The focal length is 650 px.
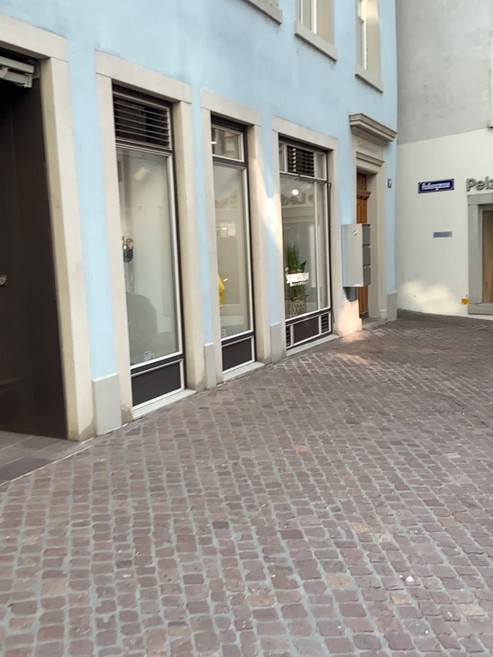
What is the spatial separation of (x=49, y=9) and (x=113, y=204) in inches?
54.2

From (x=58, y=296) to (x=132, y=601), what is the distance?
246 centimetres

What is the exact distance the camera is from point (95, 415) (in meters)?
4.76

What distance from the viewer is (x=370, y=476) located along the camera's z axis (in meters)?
3.99

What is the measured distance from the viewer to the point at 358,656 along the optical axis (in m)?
2.28

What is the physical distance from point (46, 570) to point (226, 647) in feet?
2.95

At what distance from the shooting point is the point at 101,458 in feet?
13.8

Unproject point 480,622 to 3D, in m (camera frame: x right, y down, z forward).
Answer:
(0.89, 1.12, 2.52)

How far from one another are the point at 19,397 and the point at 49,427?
34cm

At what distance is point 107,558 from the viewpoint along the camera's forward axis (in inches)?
113

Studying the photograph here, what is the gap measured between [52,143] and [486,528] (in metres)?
3.55

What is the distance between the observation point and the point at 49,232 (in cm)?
445

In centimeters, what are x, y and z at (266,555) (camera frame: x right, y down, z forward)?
(9, 102, 295)

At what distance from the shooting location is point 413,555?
300 cm

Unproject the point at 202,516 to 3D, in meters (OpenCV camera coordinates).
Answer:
(-0.22, 0.95, 3.34)

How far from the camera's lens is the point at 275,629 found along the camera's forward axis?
242cm

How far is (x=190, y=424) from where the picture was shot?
4.98m

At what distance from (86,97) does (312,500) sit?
3171 millimetres
